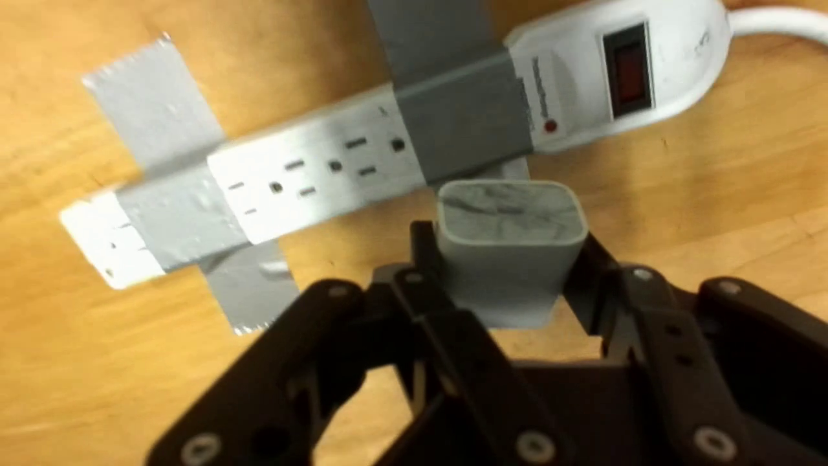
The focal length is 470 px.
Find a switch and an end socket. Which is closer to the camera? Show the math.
Switch: pixel (627, 71), depth: about 17.2 cm
End socket: pixel (127, 239), depth: about 22.1 cm
Depths: 17.2 < 22.1
Closer: switch
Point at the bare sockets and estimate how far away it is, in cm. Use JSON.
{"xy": [320, 169], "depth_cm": 20.4}
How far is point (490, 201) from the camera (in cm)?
14.9
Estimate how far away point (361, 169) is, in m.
0.205
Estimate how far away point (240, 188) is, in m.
0.209
